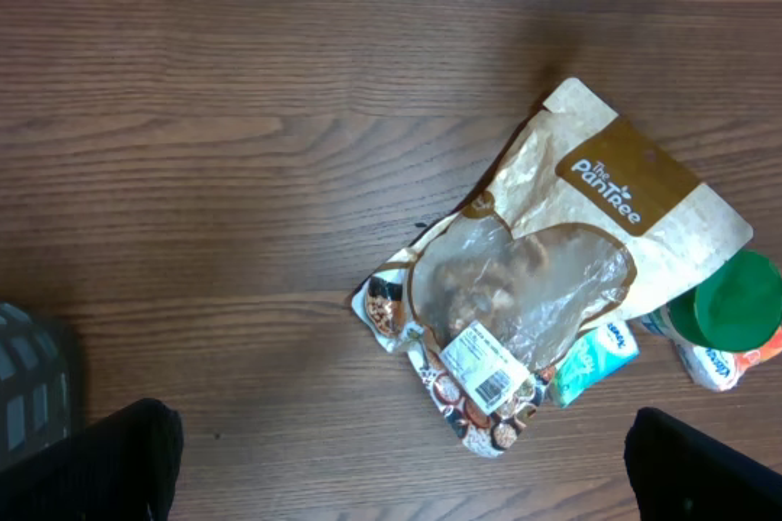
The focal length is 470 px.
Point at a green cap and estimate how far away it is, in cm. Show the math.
Location: (727, 313)
Endpoints: (693, 340), (781, 275)
Span in pixels = sqrt((781 - 693)**2 + (340 - 275)**2) = 109 px
True span ~ 6.8 cm
Distance = focal length * true span / span in pixels = 470 * 6.8 / 109 = 29.3 cm
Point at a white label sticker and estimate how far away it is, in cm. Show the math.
Location: (490, 374)
Endpoints: (455, 340), (511, 396)
Span in pixels = sqrt((511 - 455)**2 + (396 - 340)**2) = 79 px
True span ~ 4.8 cm
Distance = focal length * true span / span in pixels = 470 * 4.8 / 79 = 28.6 cm
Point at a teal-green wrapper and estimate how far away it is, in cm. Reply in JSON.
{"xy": [606, 349], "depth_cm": 33.4}
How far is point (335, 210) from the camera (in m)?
0.332
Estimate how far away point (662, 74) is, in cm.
36.8
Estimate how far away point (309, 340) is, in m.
0.331
